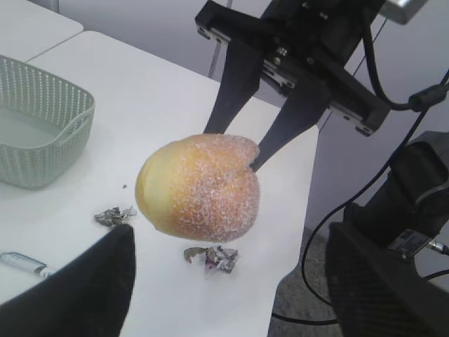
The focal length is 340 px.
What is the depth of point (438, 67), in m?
0.811
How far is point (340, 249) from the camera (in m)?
0.105
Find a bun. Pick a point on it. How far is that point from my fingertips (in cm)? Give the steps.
Where the fingertips would meet: at (231, 248), depth: about 12.0 cm
Bun: at (198, 193), depth: about 14.9 cm
Ahead = object depth - fingertip depth = 14.9 - 12.0 = 2.9 cm
Right of the fingertips: about -1.4 cm
Down from the fingertips: about -1.6 cm
Straight-line distance = sqrt(ahead^2 + right^2 + down^2) = sqrt(2.9^2 + (-1.4)^2 + (-1.6)^2) = 3.6 cm
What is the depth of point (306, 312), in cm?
128.3
